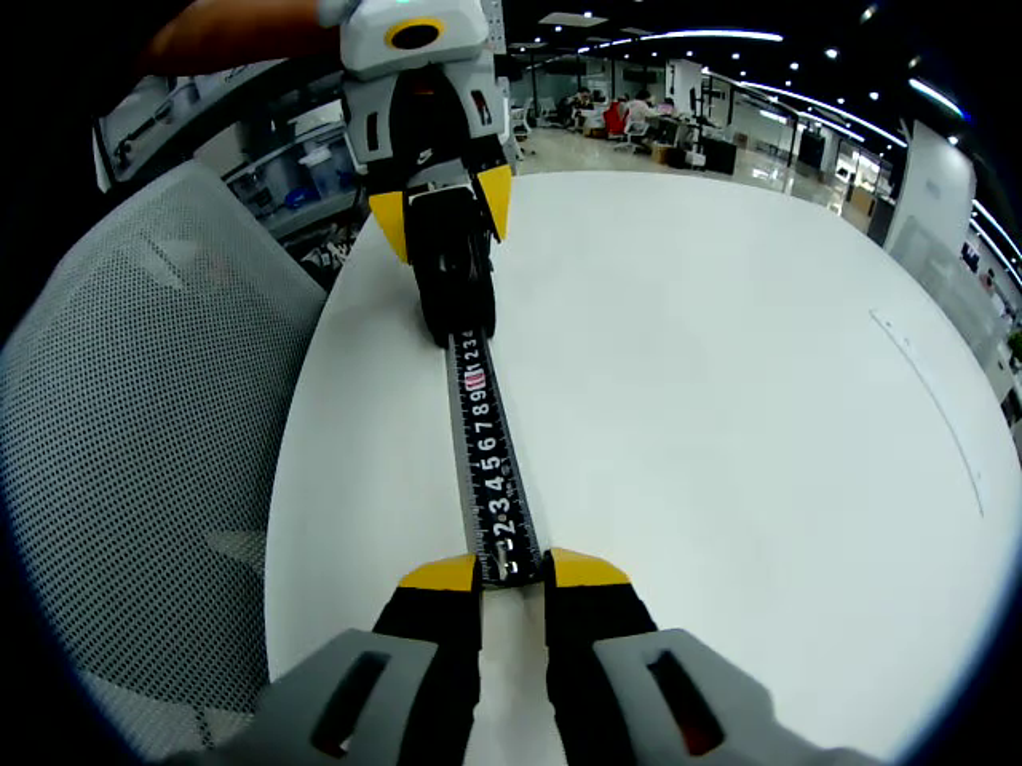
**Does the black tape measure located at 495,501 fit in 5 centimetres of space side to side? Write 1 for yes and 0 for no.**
1

